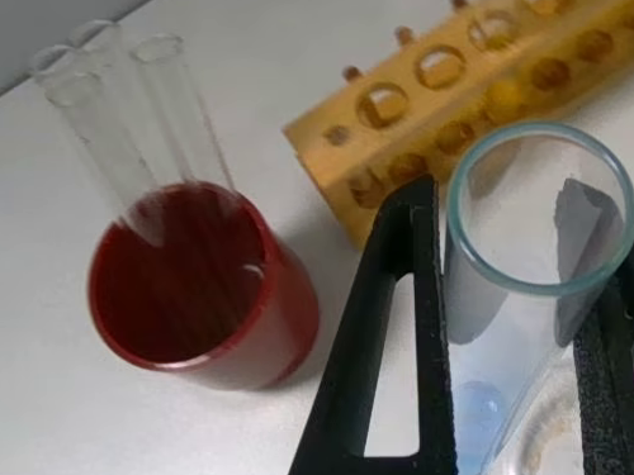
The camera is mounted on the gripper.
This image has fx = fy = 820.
Comparing how far point <241, 421> and point <468, 12> are from the camera, the farther is point <241, 421>.
The distance from the camera to point <557, 423> comes out to 0.364 metres.
Measured from the camera, point <171, 402> is 0.429 metres away.
Relative to the camera, point <50, 150> is deeper than point <531, 462> by 0.142 metres.
The distance from the camera to point <301, 395> is 0.410 metres.
A string stretched from point <557, 423> to point <241, 421> would measure 0.155 metres.
